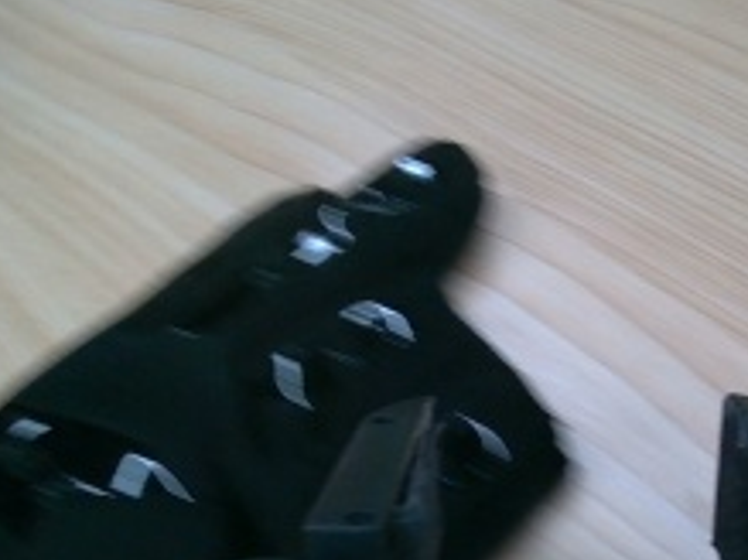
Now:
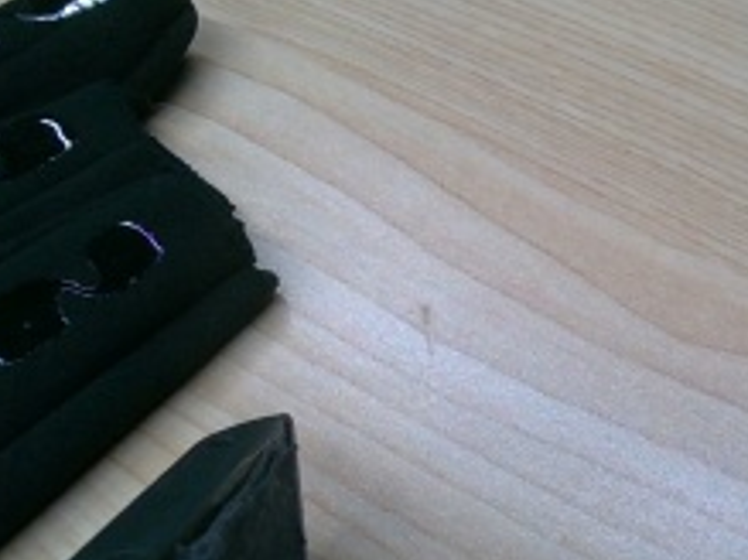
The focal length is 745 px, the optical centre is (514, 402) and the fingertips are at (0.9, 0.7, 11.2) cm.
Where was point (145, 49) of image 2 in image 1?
[457, 237]
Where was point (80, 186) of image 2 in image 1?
[420, 375]
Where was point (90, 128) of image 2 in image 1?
[425, 319]
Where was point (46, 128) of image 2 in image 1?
[393, 319]
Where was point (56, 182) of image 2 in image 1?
[401, 371]
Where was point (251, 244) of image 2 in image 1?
[553, 431]
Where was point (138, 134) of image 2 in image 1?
[464, 328]
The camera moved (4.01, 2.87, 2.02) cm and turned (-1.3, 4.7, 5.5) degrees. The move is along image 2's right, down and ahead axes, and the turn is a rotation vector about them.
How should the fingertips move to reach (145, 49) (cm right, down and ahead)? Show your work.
Same point in image 1: (457, 237)
Lens distortion: small
Without the rotation = (457, 237) rotated by (1.3, -4.7, -5.5) degrees = (378, 227)
Shift in x = 378 - 145 = 233 px
Pixels from centre = 378 - 514 = -136 px
Depth = (focal length · move right - pixels from centre · move ahead) / shift = (745 · 4.01 - (-136) · 2.02) / 233 = (2987.45 - (-274.72)) / 233 = 3262.17 / 233 = 14.0 cm
Right of the camera = (x - centre x) · depth / focal length = (145 - 514) · 14.0 / 745 = -6.9 cm
Down from the camera = (y - centre y) · depth / focal length = (49 - 402) · 14.0 / 745 = -6.6 cm
From the fingertips = (right, down, depth) - fingertips = (-6.9, -6.6, 14.0) - (0.9, 0.7, 11.2) = (-7.8, -7.3, 2.8) cm
Is that point where the fingertips would close? no
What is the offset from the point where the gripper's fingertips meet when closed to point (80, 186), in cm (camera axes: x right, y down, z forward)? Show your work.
Same point in image 1: (420, 375)
Lens distortion: small
Without the rotation = (420, 375) rotated by (1.3, -4.7, -5.5) degrees = (354, 370)
Shift in x = 354 - 80 = 274 px
Pixels from centre = 354 - 514 = -160 px
Depth = (focal length · move right - pixels from centre · move ahead) / shift = (745 · 4.01 - (-160) · 2.02) / 274 = (2987.45 - (-323.2)) / 274 = 3310.65 / 274 = 12.1 cm
Right of the camera = (x - centre x) · depth / focal length = (80 - 514) · 12.1 / 745 = -7.0 cm
Down from the camera = (y - centre y) · depth / focal length = (186 - 402) · 12.1 / 745 = -3.5 cm
From the fingertips = (right, down, depth) - fingertips = (-7.0, -3.5, 12.1) - (0.9, 0.7, 11.2) = (-7.9, -4.2, 0.9) cm
Is that point where the fingertips would close? no
